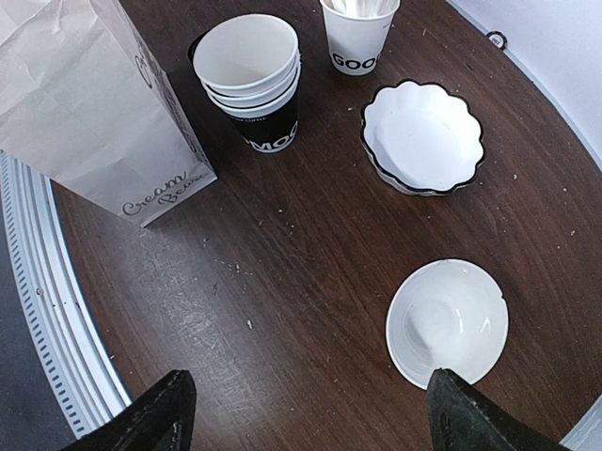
Q1. Which way should I jog the tool to line it up with the scalloped white dish seen at x=420, y=132, left or right?
A1. To grasp the scalloped white dish seen at x=420, y=132, the jaws have to slide right.

Q2. How should I move, left or right, to get my gripper in line with the white paper bag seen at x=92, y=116?
A2. To grasp the white paper bag, the jaws have to slide left.

Q3. If I want the jaws centered on the white paper bag vertically in the wrist view, how far up or down do I go? Measure in cm. Round it.
A3. The gripper-frame vertical offset from the gripper line to the white paper bag comes out to 8 cm up.

Q4. The white paper bag — how far ahead of the fingertips along the approach axis? Measure in cm. Round it.
A4. Only counting the approach direction, the white paper bag is forward of the fingertip plane by 13 cm.

